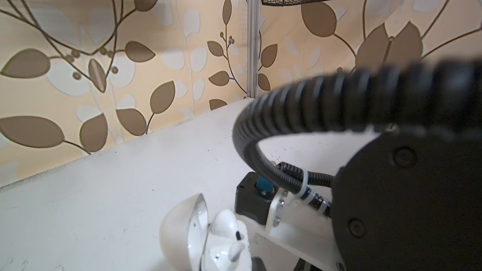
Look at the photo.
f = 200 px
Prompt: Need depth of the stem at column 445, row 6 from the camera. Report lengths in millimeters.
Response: 461

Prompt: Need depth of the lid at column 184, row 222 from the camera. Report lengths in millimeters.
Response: 82

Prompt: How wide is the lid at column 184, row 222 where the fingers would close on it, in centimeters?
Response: 2

